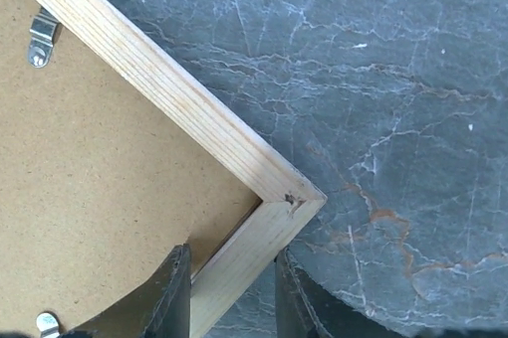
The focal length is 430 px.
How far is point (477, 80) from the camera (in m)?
0.154
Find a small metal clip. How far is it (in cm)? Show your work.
Position in the image: (44, 25)
Edges: (35, 67), (47, 11)
Size in pixels = sqrt((47 - 35)**2 + (67 - 11)**2) = 57 px
Physical size ~ 1.9 cm
Distance from the camera = focal length * physical size / size in pixels = 430 * 1.9 / 57 = 14.3 cm
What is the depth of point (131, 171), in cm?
15.1
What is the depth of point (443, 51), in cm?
15.3
